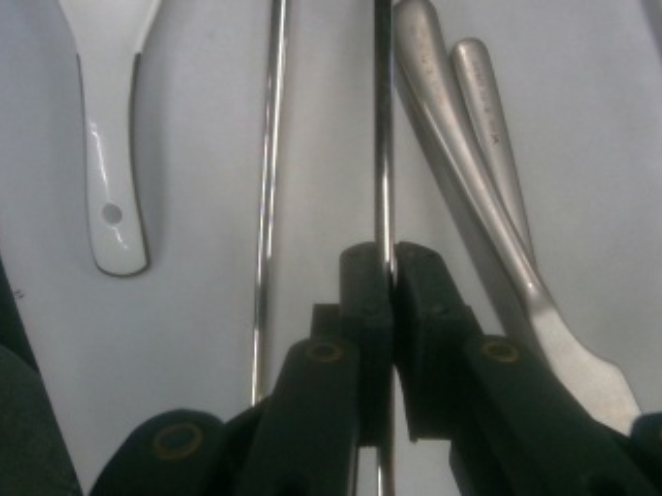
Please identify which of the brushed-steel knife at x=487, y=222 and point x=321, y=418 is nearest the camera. point x=321, y=418
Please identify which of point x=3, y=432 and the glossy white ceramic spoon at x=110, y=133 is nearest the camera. glossy white ceramic spoon at x=110, y=133
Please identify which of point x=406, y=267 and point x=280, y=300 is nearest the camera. point x=406, y=267
